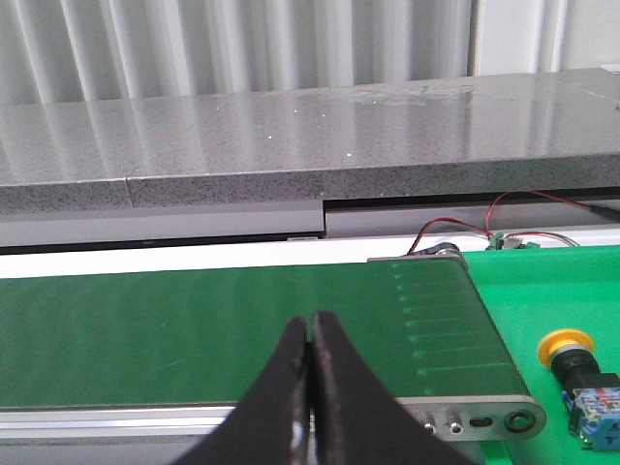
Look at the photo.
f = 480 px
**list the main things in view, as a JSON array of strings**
["dark green conveyor belt", "speckled grey slab", "red and black wires", "small motor with a yellow end", "bright green surface", "dark gripper"]

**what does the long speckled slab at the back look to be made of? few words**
Stone, probably granite

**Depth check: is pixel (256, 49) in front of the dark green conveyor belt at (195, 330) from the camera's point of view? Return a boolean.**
False

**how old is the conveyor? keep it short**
Can't tell from a photo

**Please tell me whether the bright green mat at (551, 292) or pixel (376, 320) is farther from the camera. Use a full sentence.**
Of the bright green mat at (551, 292) and pixel (376, 320), the one farther from the camera is the bright green mat at (551, 292).

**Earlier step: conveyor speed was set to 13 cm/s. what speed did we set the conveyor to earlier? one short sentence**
The conveyor was set to 13 cm/s.

